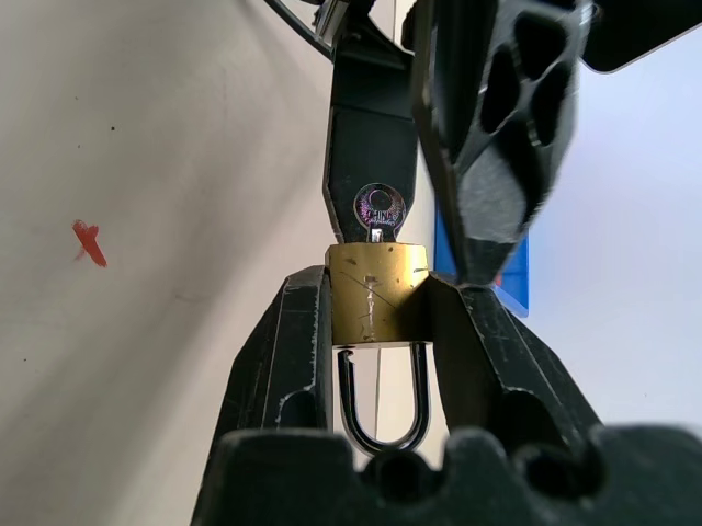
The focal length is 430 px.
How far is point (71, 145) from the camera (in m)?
0.140
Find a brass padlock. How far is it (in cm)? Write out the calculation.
Position in the image: (378, 292)
Endpoints: (376, 243), (381, 342)
Size in pixels = sqrt((381 - 376)^2 + (342 - 243)^2) = 99 px
Actual size ≈ 2.3 cm
Distance from the camera = focal length * actual size / size in pixels = 430 * 2.3 / 99 = 10.0 cm
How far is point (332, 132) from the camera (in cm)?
13.0
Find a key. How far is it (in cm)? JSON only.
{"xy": [381, 212], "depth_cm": 12.8}
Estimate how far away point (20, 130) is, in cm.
12.8
